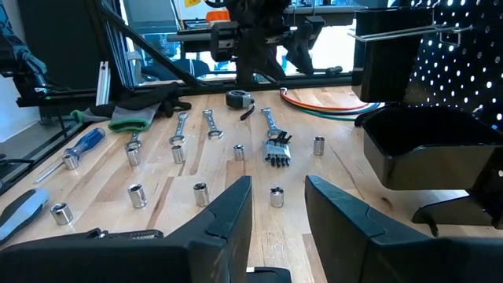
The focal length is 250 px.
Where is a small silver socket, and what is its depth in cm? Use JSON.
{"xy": [60, 209], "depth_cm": 29.9}
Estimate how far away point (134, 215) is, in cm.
31.3
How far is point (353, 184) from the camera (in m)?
0.345
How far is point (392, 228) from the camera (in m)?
0.061
